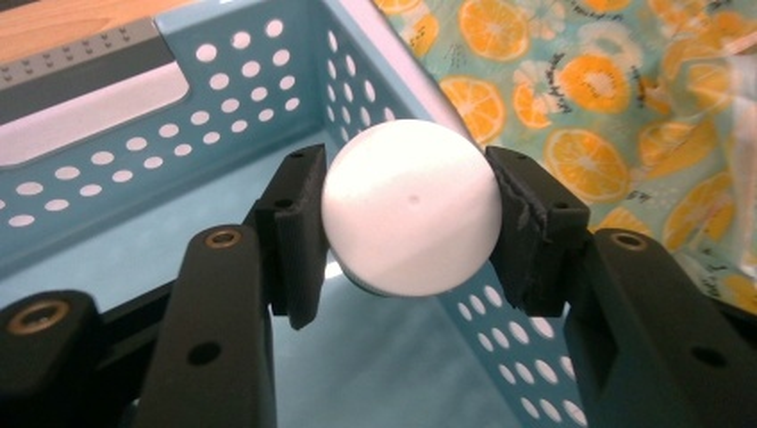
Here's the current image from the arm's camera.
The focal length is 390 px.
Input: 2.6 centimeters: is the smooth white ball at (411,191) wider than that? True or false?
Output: True
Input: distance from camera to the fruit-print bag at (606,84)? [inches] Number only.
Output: 9.9
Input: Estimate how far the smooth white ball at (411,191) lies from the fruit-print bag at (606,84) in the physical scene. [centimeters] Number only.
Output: 23.8
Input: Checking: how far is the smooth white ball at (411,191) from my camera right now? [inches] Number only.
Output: 3.0
